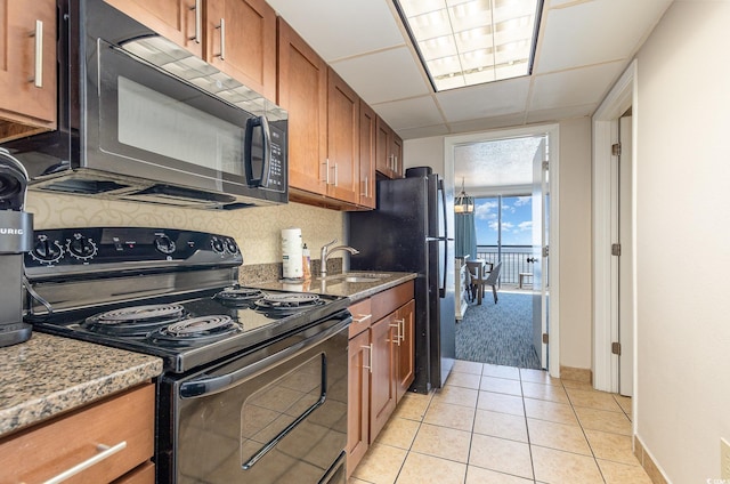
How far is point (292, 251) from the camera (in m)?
1.977
